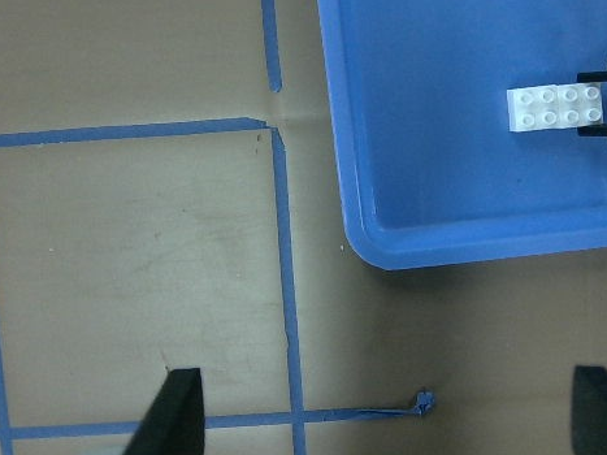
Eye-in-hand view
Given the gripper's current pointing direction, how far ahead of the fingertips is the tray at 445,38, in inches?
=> Approx. 12.5 inches
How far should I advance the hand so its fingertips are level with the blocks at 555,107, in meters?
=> Approx. 0.296 meters
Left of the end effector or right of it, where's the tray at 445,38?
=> Right
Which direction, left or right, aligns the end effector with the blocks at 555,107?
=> Right
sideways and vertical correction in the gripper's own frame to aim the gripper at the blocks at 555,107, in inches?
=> Right: 5.6 inches, up: 2.4 inches
